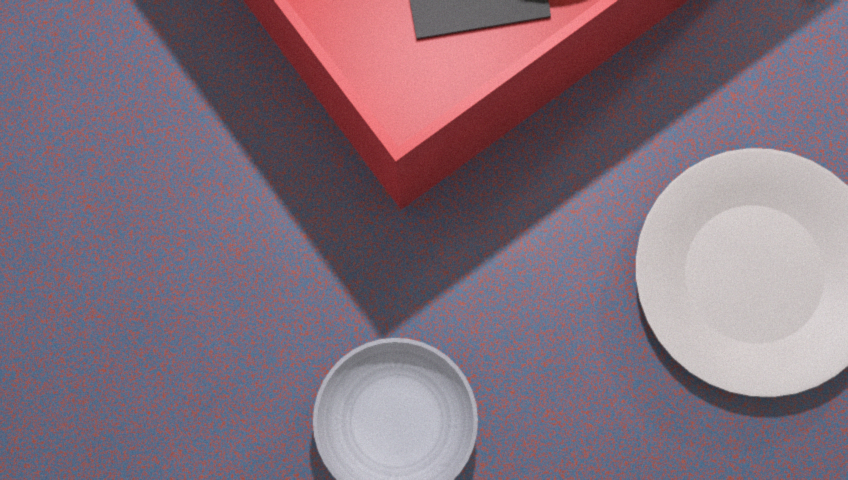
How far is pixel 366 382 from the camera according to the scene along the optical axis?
3.114 feet

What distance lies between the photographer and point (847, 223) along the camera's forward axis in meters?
0.957

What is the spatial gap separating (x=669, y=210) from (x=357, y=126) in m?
0.248

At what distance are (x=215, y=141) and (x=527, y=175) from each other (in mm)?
238

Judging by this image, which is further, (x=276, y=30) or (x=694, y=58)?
(x=694, y=58)

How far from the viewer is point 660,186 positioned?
0.978 m

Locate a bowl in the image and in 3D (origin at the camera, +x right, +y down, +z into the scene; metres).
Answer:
(395,414), at (-0.021, 0.127, 0.948)

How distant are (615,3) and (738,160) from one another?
0.195 meters

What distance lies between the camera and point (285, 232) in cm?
97.3

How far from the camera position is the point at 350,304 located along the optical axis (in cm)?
96.5

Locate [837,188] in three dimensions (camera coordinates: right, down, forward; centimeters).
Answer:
(30.4, -3.8, 95.6)

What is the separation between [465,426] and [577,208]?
0.185 metres

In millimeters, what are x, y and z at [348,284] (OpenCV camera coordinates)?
(-56, 33, 967)

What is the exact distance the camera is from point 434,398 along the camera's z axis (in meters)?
0.949

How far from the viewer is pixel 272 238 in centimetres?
97.3

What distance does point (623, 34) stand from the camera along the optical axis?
0.945 meters
